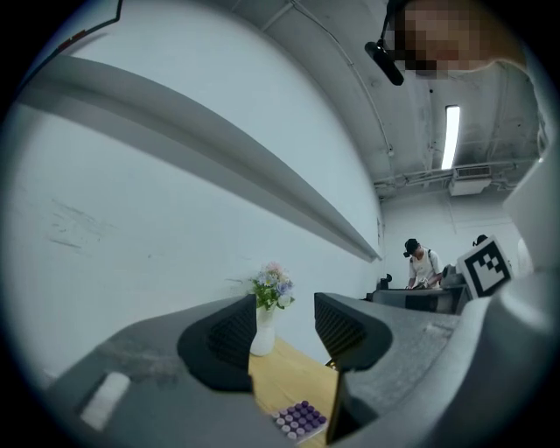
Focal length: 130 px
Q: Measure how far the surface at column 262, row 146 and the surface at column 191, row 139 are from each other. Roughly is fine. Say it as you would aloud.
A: Twenty-eight centimetres.
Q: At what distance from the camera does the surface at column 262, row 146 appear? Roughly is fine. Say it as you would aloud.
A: Forty-three centimetres.
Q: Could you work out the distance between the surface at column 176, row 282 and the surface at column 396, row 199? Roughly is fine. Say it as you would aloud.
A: Four hundred seven centimetres.
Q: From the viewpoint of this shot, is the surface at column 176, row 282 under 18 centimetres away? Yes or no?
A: No.
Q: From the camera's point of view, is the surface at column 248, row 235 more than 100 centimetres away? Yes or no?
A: No.
